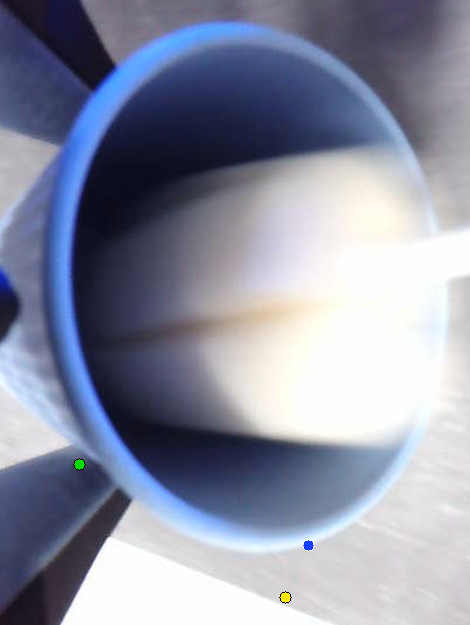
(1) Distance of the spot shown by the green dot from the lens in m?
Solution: 0.114 m.
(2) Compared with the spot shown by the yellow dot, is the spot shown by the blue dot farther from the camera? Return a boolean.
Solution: False
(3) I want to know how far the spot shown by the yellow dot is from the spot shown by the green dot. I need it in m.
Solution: 0.617 m.
